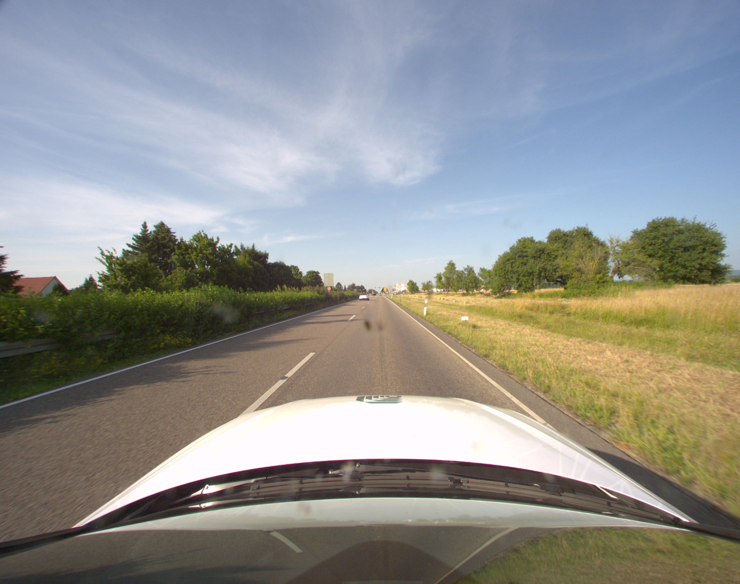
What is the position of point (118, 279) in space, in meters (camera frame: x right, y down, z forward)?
(-27.08, -1.15, 29.22)

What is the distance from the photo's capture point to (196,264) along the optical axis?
44139mm

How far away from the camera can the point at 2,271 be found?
104 ft

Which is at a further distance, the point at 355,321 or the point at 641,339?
the point at 355,321

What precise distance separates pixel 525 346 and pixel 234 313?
428 inches

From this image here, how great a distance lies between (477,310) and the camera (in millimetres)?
20810

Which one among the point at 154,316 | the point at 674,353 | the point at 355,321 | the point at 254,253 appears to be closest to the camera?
the point at 674,353

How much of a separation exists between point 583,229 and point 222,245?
58.5 m

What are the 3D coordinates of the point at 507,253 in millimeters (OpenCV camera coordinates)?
(21891, -5924, 45695)

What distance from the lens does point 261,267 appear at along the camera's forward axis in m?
57.1

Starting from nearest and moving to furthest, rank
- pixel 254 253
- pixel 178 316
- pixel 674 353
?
pixel 674 353, pixel 178 316, pixel 254 253

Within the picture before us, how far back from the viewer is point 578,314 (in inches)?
533

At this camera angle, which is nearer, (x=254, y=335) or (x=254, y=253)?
(x=254, y=335)

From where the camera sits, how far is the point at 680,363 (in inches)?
229

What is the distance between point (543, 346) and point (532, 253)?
4099 centimetres

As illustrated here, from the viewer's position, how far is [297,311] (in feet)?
65.1

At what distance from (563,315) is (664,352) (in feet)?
27.6

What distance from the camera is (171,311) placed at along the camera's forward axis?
8.26 metres

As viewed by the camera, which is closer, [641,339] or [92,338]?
[92,338]

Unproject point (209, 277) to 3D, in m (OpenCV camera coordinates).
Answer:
(-23.87, -1.86, 39.96)

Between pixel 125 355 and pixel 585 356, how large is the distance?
36.1 feet

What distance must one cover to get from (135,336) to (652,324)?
53.9 feet

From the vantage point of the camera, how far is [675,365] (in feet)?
18.7
